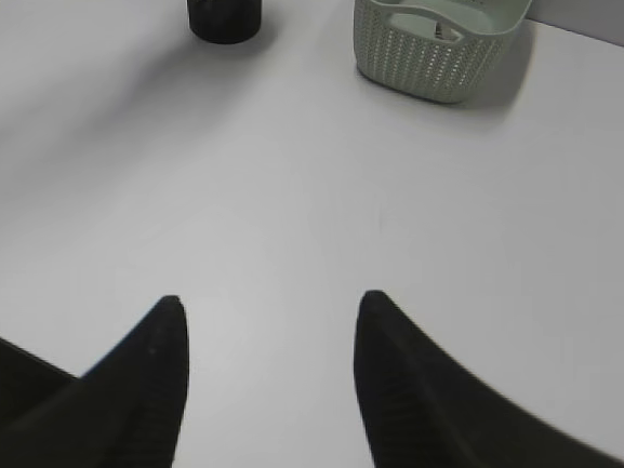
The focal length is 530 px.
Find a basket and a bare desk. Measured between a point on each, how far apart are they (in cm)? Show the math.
Basket: pixel (423, 62), depth: about 47.8 cm
Bare desk: pixel (278, 200), depth: about 43.9 cm
Gap in the image plane: about 18.1 cm
Depth gap = 47.8 - 43.9 = 3.9 cm
Straight-line distance = sqrt(gap in the image plane^2 + depth gap^2) = sqrt(18.1^2 + 3.9^2) = 18.5 cm
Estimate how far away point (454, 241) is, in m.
0.423
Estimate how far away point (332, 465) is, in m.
0.324
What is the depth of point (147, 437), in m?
0.086
